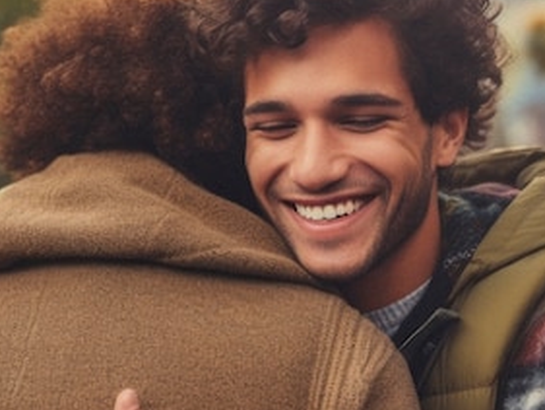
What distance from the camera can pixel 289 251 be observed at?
2.26 meters

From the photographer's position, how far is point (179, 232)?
204cm

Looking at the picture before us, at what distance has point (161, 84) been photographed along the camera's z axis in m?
2.30

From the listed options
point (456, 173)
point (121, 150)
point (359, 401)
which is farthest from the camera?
point (456, 173)

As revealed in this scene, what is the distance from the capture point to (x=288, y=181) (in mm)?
2337

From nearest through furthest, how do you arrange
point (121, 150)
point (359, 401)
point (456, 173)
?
point (359, 401)
point (121, 150)
point (456, 173)

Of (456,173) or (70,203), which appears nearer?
(70,203)

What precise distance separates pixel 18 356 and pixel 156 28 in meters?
0.71

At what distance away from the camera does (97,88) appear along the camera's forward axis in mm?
2298

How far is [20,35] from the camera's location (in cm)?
257

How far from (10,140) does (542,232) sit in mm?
947

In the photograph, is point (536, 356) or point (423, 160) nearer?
point (536, 356)

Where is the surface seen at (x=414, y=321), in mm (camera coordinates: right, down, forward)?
(249, 205, 2392)

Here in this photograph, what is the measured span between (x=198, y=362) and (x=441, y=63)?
860mm

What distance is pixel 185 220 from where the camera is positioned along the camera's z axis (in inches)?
81.4

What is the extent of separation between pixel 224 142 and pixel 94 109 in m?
0.23

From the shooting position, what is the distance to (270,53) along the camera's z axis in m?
2.36

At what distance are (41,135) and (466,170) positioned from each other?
3.21 feet

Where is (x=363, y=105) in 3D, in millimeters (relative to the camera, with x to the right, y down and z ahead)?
(156, -169, 2344)

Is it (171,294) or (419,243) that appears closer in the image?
(171,294)

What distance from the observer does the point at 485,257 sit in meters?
2.32

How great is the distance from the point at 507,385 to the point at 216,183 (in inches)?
25.9

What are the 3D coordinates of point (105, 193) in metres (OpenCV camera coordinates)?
(-0.26, -0.02, 2.13)
